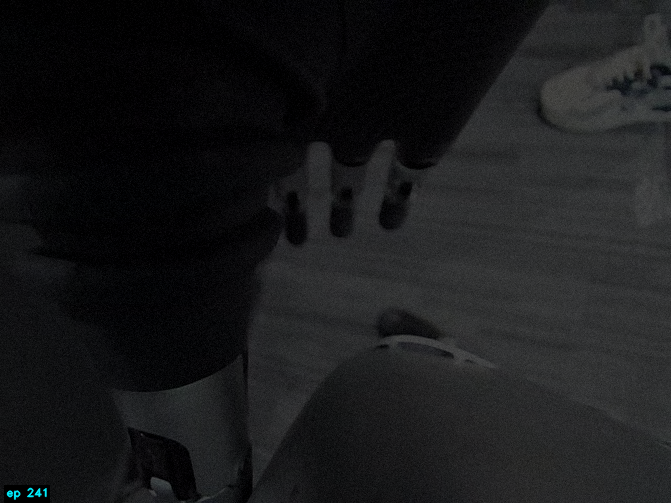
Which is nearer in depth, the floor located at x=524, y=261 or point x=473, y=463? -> point x=473, y=463
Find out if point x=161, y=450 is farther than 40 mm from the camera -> Yep
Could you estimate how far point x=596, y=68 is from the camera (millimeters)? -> 450
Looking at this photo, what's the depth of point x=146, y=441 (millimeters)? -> 65
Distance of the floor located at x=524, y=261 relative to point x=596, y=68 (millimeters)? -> 295
